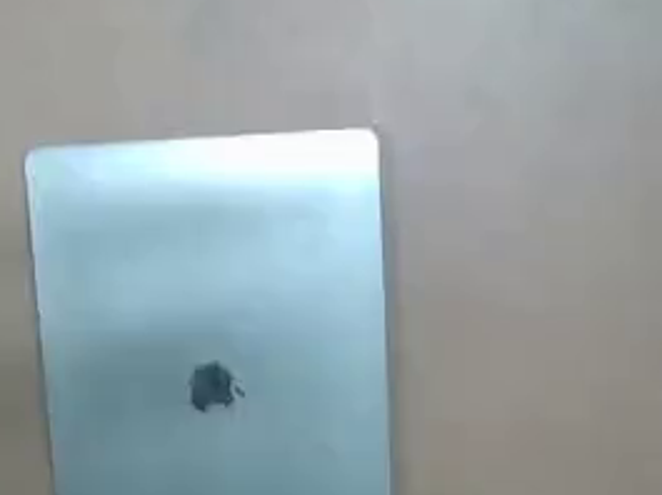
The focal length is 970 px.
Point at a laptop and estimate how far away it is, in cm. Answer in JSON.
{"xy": [211, 293], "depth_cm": 59.3}
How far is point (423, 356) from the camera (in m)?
0.60
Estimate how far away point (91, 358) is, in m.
0.60
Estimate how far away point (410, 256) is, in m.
0.59
